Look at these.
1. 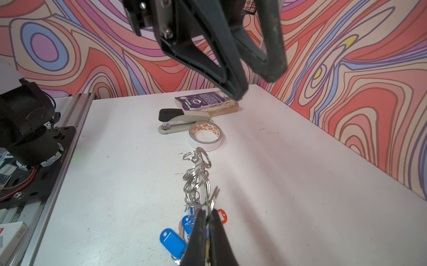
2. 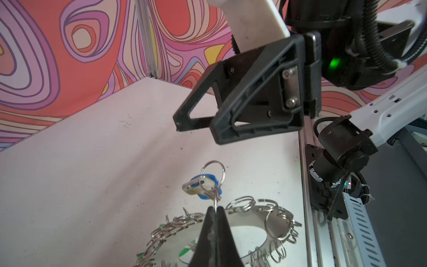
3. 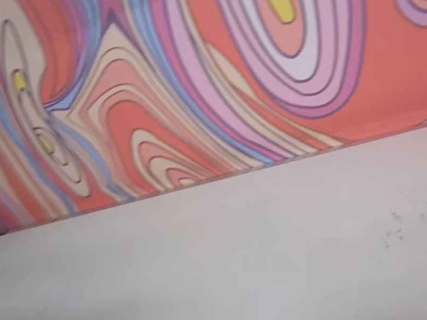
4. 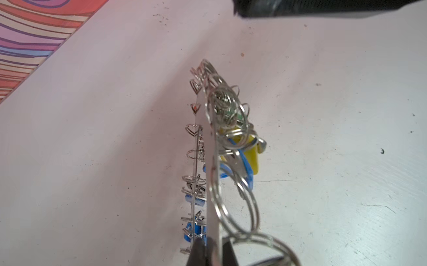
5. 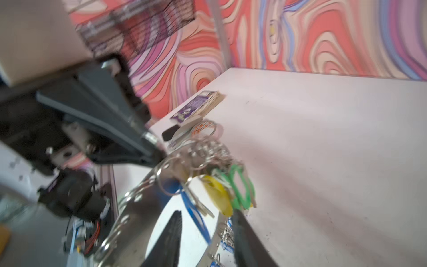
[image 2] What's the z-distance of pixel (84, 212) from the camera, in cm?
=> 28.3 centimetres
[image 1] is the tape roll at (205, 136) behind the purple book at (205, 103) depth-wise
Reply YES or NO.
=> NO
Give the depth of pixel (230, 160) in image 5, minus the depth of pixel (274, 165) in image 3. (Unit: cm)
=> -48.0 centimetres
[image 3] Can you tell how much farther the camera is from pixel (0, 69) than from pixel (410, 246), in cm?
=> 34.2 centimetres
